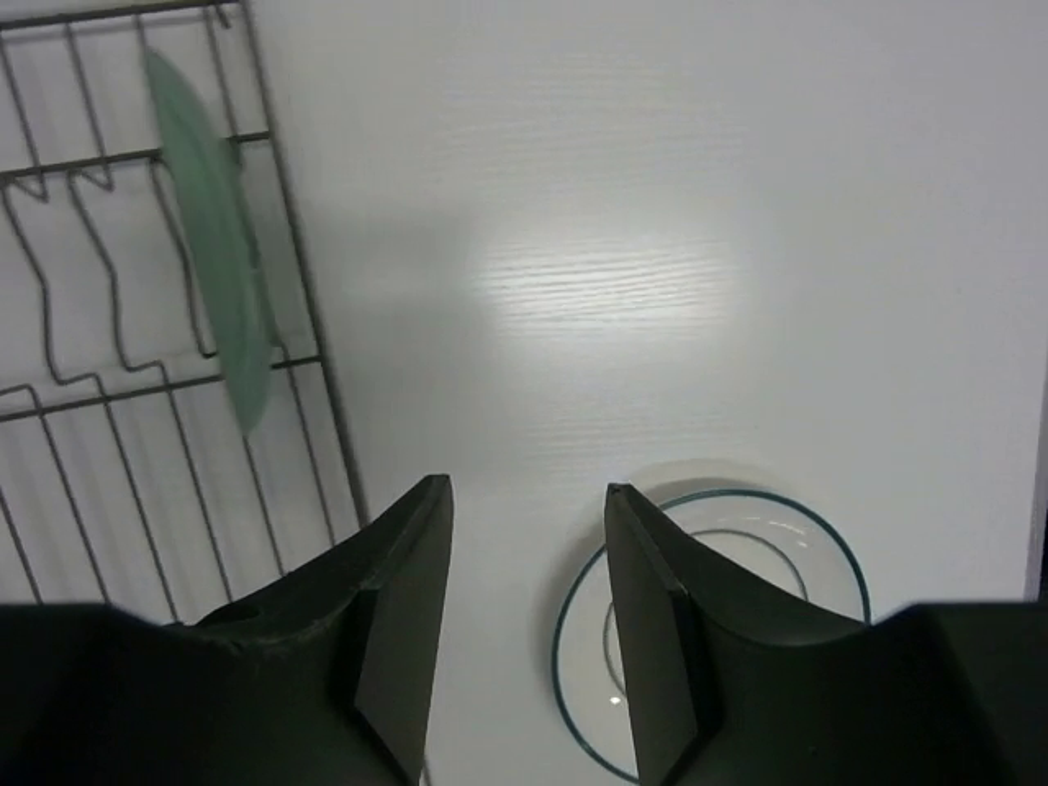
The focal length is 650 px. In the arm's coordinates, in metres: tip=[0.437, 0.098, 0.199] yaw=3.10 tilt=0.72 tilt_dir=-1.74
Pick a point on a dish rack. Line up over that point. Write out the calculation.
Dish rack: pixel (140, 506)
Going straight down, the gripper lands at: (487, 385)
Offset right in the picture ≈ -0.186 m
Offset up in the picture ≈ -0.060 m
Picture right, in the arm's axes = (cos(yaw), sin(yaw)) = (cos(3.10), sin(3.10)) = (-0.999, 0.042)
Picture up, in the arm's axes = (-sin(yaw), cos(yaw)) = (-0.042, -0.999)
Move = offset right × picture right + offset up × picture up = -0.186 × (-0.999, 0.042) + (-0.060) × (-0.042, -0.999) = (0.188, 0.052) m
Target = tip + move = (0.437, 0.098) + (0.188, 0.052) = (0.625, 0.150) m
Length of the move = √(0.188² + 0.052²) = 0.195 m
Already lined up (within 0.02 m)? 0.195 ≥ 0.02, so no
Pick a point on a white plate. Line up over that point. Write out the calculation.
White plate: pixel (762, 531)
Going straight down, the gripper lands at: (487, 385)
Offset right in the picture ≈ 0.166 m
Offset up in the picture ≈ -0.093 m
Picture right, in the arm's axes = (cos(yaw), sin(yaw)) = (cos(3.10), sin(3.10)) = (-0.999, 0.042)
Picture up, in the arm's axes = (-sin(yaw), cos(yaw)) = (-0.042, -0.999)
Move = offset right × picture right + offset up × picture up = 0.166 × (-0.999, 0.042) + (-0.093) × (-0.042, -0.999) = (-0.162, 0.100) m
Target = tip + move = (0.437, 0.098) + (-0.162, 0.100) = (0.275, 0.198) m
Length of the move = √((-0.162)² + 0.100²) = 0.190 m
Already lined up (within 0.02 m)? 0.190 ≥ 0.02, so no
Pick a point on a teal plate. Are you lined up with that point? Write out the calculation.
Teal plate: pixel (208, 195)
Going straight down, the gripper lands at: (487, 385)
Offset right in the picture ≈ -0.133 m
Offset up in the picture ≈ 0.099 m
Picture right, in the arm's axes = (cos(yaw), sin(yaw)) = (cos(3.10), sin(3.10)) = (-0.999, 0.042)
Picture up, in the arm's axes = (-sin(yaw), cos(yaw)) = (-0.042, -0.999)
Move = offset right × picture right + offset up × picture up = -0.133 × (-0.999, 0.042) + 0.099 × (-0.042, -0.999) = (0.129, -0.104) m
Target = tip + move = (0.437, 0.098) + (0.129, -0.104) = (0.566, -0.006) m
Length of the move = √(0.129² + (-0.104)²) = 0.166 m
Lined up (within 0.02 m)? 0.166 ≥ 0.02, so no
